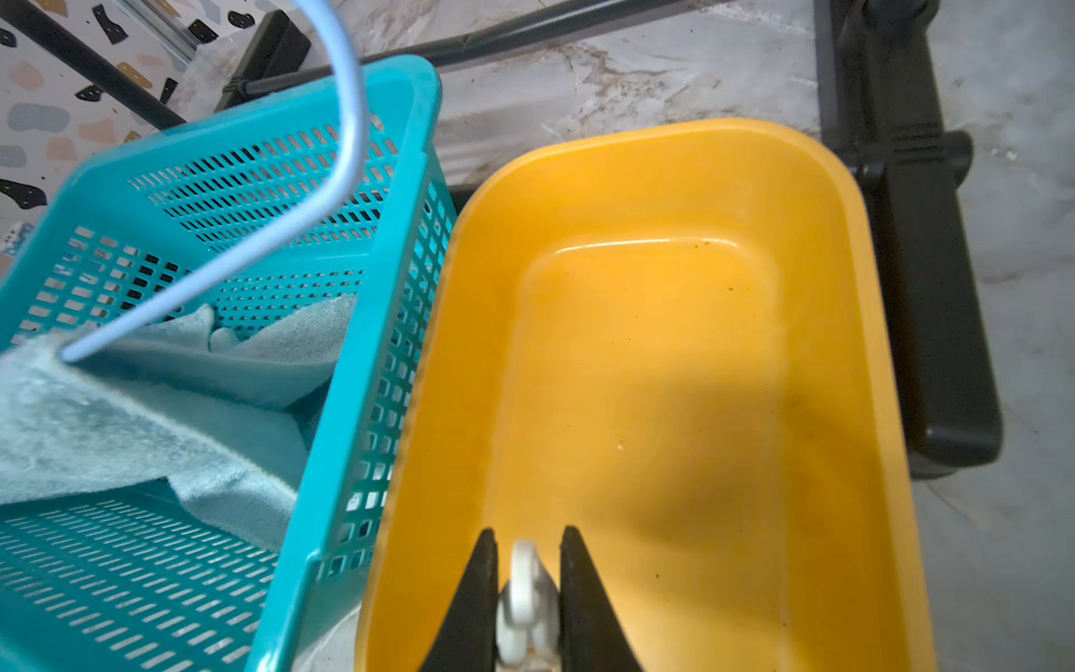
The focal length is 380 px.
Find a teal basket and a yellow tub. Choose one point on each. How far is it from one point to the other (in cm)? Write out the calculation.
Teal basket: at (132, 589), depth ≈ 17.7 cm
Yellow tub: at (655, 393), depth ≈ 18.5 cm
Offset across the image ≈ 26.3 cm
Depth offset = 18.5 − 17.7 = 0.8 cm
Total distance = √(offset across the image² + depth offset²) = √(26.3² + 0.8²) = 26.3 cm
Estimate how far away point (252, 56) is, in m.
0.42
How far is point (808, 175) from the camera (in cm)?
14.0
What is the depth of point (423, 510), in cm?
15.8
